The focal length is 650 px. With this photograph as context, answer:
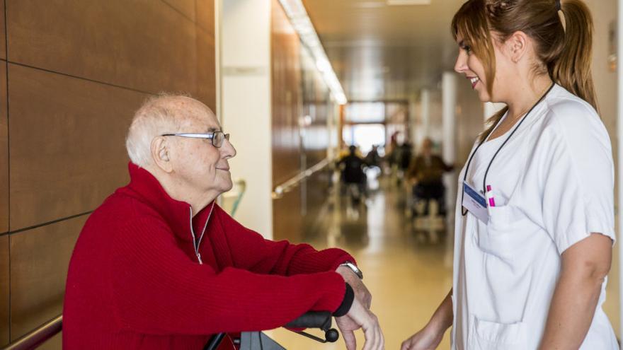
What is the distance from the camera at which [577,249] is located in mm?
1396

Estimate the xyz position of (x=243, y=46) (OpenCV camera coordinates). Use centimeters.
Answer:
(-70, -131, 659)

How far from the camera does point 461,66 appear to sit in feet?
5.47

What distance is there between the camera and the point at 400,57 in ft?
47.1

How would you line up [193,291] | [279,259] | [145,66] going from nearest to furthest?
[193,291], [279,259], [145,66]

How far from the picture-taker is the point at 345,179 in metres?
15.9

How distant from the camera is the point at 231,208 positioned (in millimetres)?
5238

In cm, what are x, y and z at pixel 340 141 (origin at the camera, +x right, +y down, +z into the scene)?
(135, -156, 3038)

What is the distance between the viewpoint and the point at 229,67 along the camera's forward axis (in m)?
6.70

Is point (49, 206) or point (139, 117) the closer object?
point (139, 117)

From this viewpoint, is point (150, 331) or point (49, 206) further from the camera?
point (49, 206)

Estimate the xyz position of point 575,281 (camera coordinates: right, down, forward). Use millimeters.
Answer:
(570, 229, 1395)

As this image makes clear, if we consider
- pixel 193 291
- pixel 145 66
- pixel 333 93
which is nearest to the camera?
pixel 193 291

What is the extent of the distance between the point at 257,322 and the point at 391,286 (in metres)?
5.13

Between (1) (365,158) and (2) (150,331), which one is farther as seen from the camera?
(1) (365,158)

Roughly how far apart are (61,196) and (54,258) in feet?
0.70

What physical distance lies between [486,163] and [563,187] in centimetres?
24

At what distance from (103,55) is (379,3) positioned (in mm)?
6326

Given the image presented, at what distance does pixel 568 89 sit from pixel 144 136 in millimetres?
1048

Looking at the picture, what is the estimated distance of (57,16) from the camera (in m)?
2.16

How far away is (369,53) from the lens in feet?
44.7

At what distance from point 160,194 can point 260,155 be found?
5112 mm

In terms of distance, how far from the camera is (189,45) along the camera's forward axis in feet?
12.7
